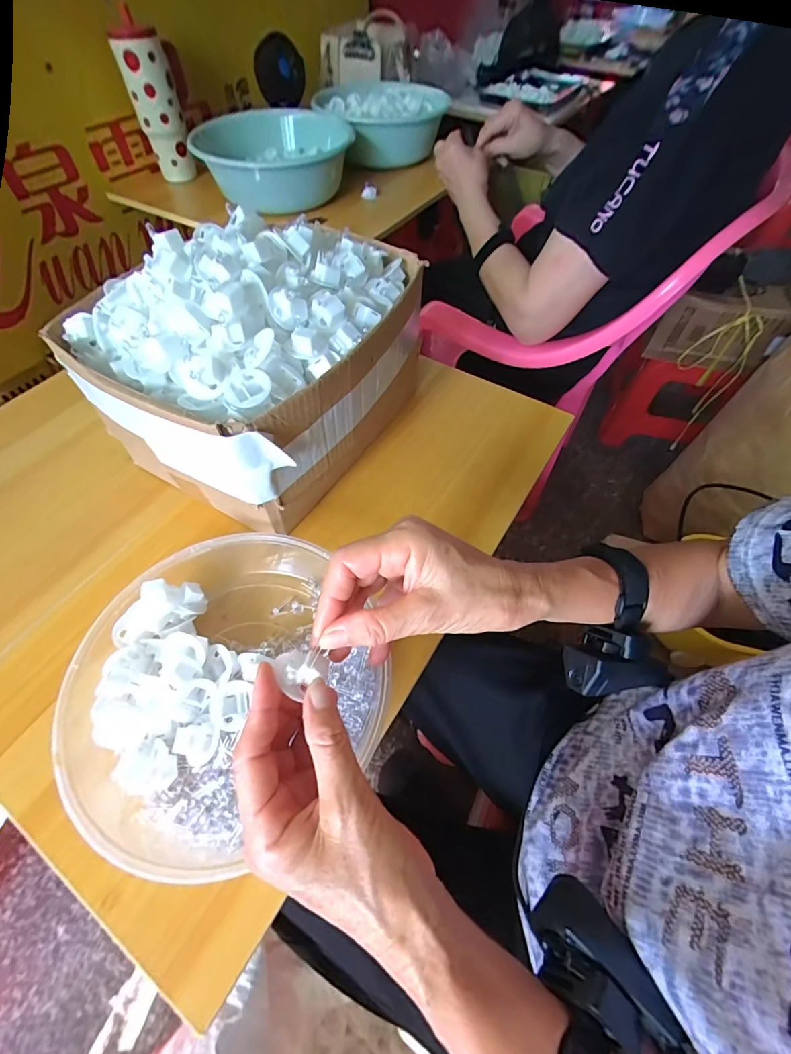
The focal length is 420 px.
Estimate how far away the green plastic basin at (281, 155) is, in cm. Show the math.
Opposite edges: (187, 141), (353, 141)
True size ≈ 33.0 cm
Apparent size = 353 - 187 = 166 px
Depth = focal length * true size / apparent size = 420 * 33.0 / 166 = 83.5 cm
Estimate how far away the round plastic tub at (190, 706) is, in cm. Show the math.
Opposite edges: (219, 537), (219, 883)
True size ≈ 25.9 cm
Apparent size = 883 - 537 = 346 px
Depth = focal length * true size / apparent size = 420 * 25.9 / 346 = 31.4 cm
